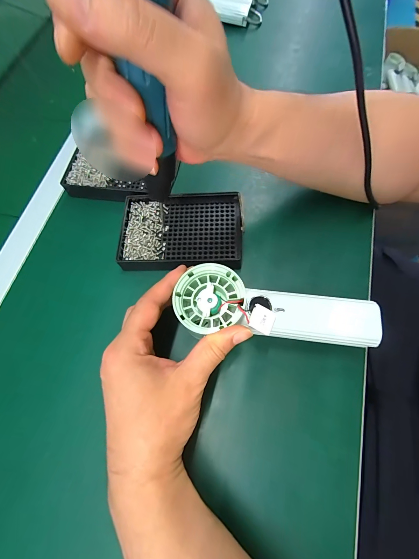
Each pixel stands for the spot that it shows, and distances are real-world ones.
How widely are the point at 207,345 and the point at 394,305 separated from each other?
1.080 feet

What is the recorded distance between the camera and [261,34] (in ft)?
1.46

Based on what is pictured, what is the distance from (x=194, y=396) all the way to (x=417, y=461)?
335mm

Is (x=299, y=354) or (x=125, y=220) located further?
(x=125, y=220)

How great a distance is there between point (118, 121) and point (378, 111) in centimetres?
21.5

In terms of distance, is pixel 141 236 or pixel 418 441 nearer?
pixel 141 236

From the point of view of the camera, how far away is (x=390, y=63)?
0.94 metres

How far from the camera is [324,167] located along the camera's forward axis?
23.8 centimetres

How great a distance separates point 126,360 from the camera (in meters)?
0.18

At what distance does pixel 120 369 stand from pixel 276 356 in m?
0.15

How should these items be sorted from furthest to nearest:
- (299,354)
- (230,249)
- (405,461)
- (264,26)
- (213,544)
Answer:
(264,26), (405,461), (230,249), (299,354), (213,544)

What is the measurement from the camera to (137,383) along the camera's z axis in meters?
0.17

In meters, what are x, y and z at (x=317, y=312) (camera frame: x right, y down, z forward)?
(0.094, 0.029, 0.224)

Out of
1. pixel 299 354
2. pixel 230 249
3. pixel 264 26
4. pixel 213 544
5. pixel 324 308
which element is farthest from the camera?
pixel 264 26

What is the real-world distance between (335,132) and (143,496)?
299 mm

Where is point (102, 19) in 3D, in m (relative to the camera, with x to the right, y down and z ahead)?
(-0.044, -0.107, 0.107)

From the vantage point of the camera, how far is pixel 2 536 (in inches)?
12.59

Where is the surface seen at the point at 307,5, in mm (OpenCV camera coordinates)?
(174, -485, 457)

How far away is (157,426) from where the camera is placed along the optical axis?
0.17 metres

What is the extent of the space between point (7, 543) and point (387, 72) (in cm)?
154.2

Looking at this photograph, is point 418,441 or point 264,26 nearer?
point 418,441

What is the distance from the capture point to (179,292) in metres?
0.23

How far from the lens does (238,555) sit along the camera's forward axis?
0.17 m
